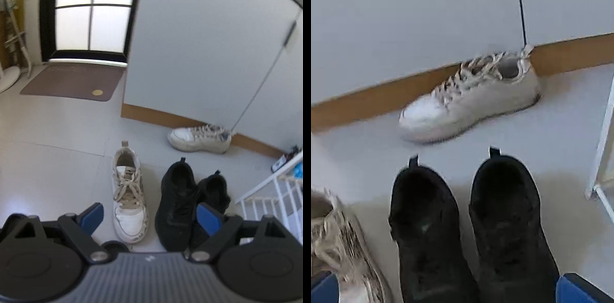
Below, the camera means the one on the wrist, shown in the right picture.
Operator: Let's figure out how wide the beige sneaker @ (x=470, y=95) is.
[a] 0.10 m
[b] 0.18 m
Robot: a
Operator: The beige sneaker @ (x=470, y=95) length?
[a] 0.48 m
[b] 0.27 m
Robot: b
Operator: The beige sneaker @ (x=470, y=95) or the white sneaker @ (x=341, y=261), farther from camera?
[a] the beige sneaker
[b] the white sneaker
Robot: a
